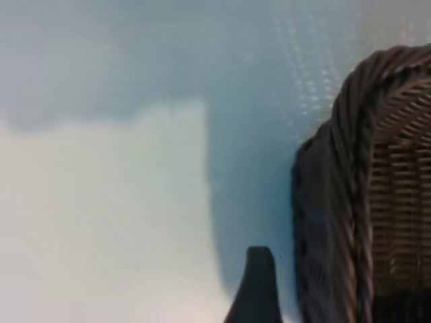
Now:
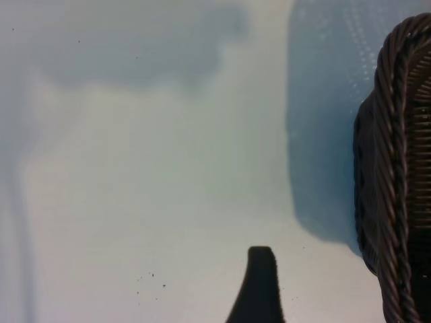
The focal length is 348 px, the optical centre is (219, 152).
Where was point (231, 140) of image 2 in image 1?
[152, 183]
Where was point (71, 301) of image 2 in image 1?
out of view
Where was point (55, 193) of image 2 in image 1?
out of view
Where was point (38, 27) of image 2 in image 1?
out of view
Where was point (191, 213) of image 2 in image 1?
[88, 291]
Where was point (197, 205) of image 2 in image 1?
[98, 278]
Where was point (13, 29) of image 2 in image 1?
out of view
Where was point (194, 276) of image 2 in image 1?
out of view
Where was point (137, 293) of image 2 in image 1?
out of view
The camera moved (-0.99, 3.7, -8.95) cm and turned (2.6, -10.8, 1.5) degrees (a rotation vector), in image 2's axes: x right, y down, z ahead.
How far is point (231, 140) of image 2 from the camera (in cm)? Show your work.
Same point in image 1: (152, 183)
Lens distortion: small
Without the rotation = (152, 183) rotated by (-2.6, 10.8, -1.5) degrees = (219, 199)
Disparity in y = 199 − 140 = 59 px
Pixels from centre = 199 − 152 = 47 px
Depth = (focal length × move down − pixels from centre × move ahead) ÷ disparity = (348 × 3.7 − 47 × (-8.95)) ÷ 59 = (1287.6 − (-420.65)) ÷ 59 = 1708.25 ÷ 59 = 29.0 cm
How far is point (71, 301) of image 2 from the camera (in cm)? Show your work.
Same point in image 1: out of view, so can't triangulate
Depth by eye ≈ 29.3 cm
